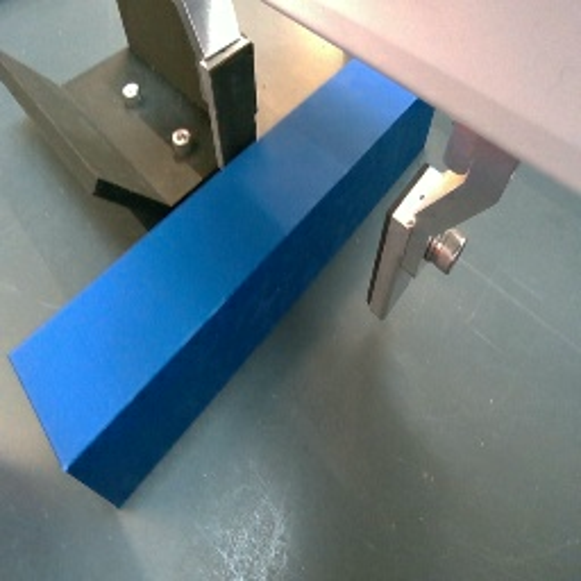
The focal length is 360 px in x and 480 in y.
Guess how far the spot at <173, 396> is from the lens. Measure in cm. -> approx. 11.5 cm
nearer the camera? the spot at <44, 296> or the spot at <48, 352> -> the spot at <48, 352>
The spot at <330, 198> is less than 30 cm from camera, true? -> yes
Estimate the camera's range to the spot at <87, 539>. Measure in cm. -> approx. 11.7 cm
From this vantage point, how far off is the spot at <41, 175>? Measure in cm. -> approx. 19.6 cm
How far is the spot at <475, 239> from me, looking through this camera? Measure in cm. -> approx. 17.2 cm
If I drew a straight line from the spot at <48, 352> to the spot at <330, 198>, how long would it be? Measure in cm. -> approx. 10.4 cm
